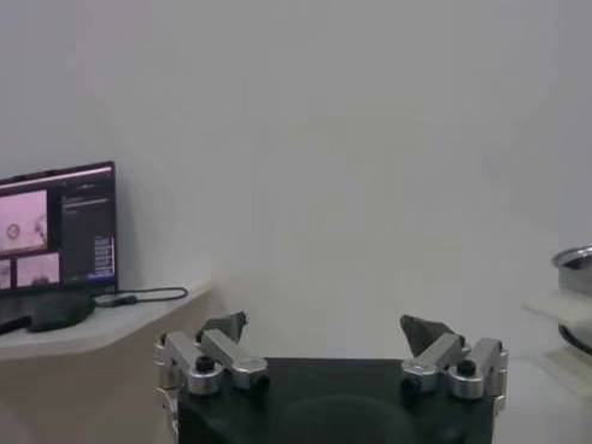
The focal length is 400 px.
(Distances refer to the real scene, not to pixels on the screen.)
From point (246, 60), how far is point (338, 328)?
0.55 m

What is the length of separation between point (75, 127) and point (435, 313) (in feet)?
2.73

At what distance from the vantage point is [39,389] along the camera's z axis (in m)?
0.86

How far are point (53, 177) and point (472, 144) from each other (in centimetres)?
82.7

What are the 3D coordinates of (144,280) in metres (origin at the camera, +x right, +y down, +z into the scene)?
(-0.314, 0.121, 0.829)

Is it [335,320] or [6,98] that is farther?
[6,98]

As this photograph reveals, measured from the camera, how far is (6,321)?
0.52 meters

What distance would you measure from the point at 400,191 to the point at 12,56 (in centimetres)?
89.8

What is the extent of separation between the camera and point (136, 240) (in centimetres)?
83.5

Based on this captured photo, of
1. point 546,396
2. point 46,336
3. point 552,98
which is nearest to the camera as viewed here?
point 46,336

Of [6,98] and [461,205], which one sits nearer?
[461,205]

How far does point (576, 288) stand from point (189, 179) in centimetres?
67.8

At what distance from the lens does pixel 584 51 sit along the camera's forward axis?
671 mm

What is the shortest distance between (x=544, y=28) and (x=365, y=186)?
0.41m

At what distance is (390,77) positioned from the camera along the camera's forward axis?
0.74 meters

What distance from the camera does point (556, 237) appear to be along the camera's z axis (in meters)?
0.68

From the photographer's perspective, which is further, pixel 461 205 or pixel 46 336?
pixel 461 205

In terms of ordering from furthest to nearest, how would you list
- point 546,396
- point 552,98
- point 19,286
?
1. point 19,286
2. point 552,98
3. point 546,396

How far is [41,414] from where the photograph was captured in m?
0.86

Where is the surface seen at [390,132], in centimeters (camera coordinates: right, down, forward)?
(17.5, -16.6, 73.6)

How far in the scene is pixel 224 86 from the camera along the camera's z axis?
80.3 centimetres

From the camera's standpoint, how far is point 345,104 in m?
0.75

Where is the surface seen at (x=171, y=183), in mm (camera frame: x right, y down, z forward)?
(-253, -77, 822)
